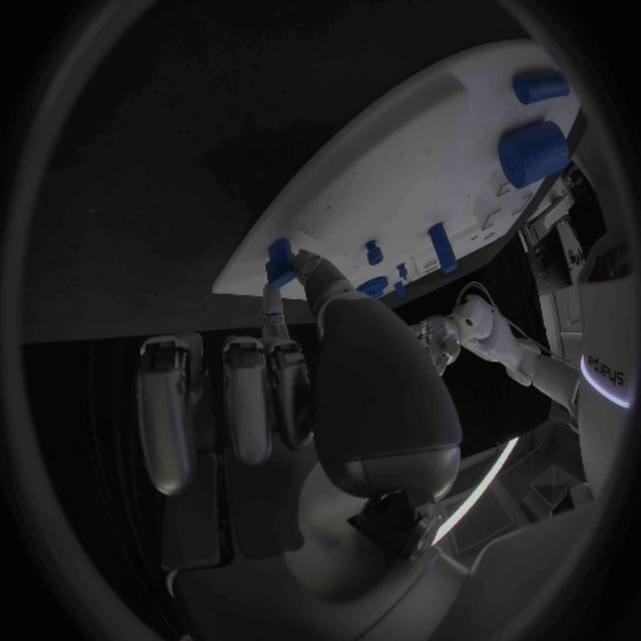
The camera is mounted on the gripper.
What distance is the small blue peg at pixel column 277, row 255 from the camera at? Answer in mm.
125
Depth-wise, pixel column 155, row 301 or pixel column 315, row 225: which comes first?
pixel column 315, row 225
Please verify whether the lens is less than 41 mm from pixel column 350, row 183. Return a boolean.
False
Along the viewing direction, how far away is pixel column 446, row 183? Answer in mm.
96
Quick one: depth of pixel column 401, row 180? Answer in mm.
90
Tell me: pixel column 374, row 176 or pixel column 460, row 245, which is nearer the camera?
pixel column 374, row 176
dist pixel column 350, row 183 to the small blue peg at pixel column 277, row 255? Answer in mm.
65
